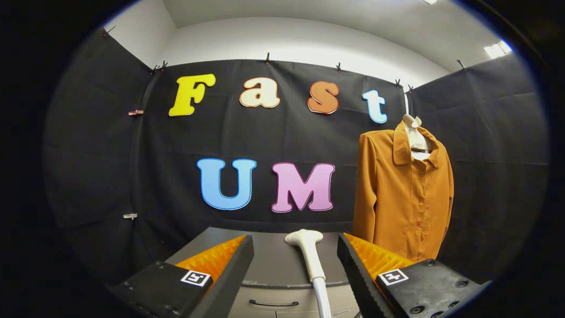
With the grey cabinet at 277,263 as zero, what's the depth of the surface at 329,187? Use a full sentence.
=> The camera's distance to the surface at 329,187 is greater than its distance to the grey cabinet at 277,263 by 602 mm.
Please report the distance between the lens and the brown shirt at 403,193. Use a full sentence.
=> Seen from the camera, the brown shirt at 403,193 lies at a depth of 429 mm.
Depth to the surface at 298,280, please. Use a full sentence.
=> The distance between the lens and the surface at 298,280 is 296 mm.
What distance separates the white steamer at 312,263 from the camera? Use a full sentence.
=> From the lens, the white steamer at 312,263 is about 311 mm away.
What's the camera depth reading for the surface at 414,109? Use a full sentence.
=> The surface at 414,109 sits 1166 mm from the camera.
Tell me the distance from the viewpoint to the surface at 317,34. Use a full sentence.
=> Measured from the camera, the surface at 317,34 is 1188 mm away.
